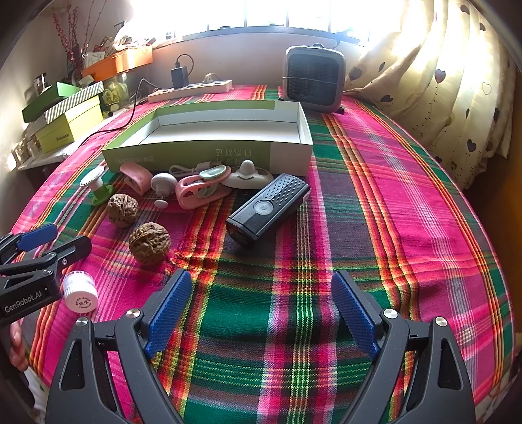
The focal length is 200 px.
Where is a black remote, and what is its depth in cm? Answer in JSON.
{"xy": [260, 217], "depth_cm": 12.5}
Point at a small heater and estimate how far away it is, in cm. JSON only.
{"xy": [314, 69], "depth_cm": 27.8}
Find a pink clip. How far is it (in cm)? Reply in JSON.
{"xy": [138, 178], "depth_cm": 16.0}
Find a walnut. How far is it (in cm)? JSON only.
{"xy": [149, 242], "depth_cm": 11.3}
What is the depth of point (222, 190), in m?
0.164
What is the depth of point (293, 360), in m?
0.086
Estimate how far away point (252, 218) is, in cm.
12.5
